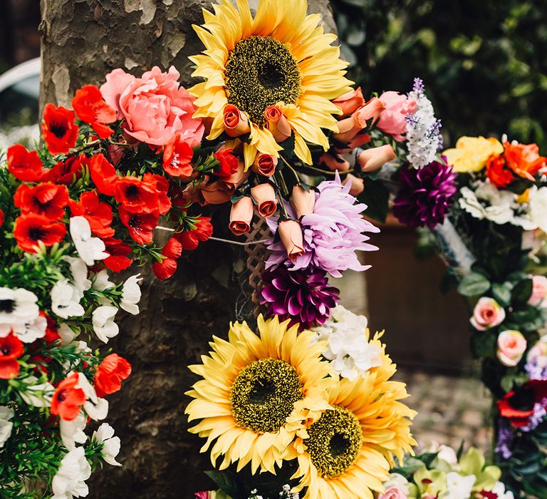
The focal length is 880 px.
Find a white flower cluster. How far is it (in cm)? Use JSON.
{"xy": [422, 129], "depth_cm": 111.5}
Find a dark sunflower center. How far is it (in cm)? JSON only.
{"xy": [261, 76], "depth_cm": 100.4}
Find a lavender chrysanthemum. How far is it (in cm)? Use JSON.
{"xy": [328, 233], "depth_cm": 98.8}
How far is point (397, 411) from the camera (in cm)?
103.4
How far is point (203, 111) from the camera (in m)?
0.97
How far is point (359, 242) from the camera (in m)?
1.02
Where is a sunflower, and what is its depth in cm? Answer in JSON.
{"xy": [353, 436], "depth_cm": 102.4}
